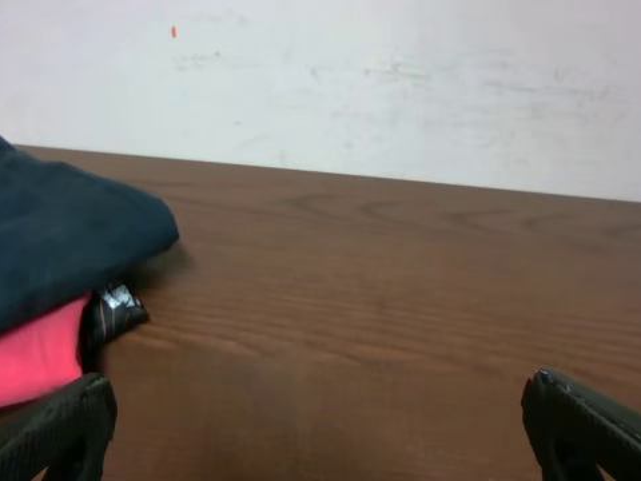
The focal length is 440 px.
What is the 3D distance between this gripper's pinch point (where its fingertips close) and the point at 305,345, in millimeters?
240

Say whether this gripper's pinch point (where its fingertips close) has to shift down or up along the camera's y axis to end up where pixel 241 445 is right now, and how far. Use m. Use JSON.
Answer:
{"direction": "down", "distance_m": 0.088}

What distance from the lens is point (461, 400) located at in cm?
29.9

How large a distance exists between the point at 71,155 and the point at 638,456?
67.1cm

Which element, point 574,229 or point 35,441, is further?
point 574,229

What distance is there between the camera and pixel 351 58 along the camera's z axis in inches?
20.87

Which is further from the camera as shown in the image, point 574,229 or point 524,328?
point 574,229

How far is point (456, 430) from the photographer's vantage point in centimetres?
27.8

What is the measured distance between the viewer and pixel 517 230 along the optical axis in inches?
20.31

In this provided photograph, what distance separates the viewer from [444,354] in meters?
0.33

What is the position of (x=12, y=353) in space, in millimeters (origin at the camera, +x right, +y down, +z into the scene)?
(-171, 63, 239)

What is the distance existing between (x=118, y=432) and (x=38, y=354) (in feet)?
0.21

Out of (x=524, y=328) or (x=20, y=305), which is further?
(x=524, y=328)

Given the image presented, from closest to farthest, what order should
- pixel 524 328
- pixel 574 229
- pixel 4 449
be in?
1. pixel 4 449
2. pixel 524 328
3. pixel 574 229

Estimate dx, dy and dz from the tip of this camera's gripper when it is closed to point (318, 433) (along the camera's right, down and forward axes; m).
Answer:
(0.000, 0.085, 0.172)

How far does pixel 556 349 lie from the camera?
35.0 cm

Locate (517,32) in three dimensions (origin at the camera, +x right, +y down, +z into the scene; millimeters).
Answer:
(233, -246, 510)

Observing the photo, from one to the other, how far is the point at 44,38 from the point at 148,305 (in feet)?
1.32

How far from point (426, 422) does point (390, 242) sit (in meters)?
0.22

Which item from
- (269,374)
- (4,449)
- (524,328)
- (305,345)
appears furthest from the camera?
(524,328)

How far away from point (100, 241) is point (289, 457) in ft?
0.62

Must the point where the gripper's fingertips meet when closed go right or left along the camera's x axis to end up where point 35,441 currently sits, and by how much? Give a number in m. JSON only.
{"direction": "left", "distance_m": 0.046}

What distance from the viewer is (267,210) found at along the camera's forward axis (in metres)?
0.51

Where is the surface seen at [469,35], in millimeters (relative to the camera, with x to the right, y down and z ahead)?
(177, -244, 513)

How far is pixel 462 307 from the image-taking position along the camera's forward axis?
0.38m

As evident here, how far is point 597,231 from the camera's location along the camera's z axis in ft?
1.74

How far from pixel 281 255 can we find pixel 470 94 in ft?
1.07
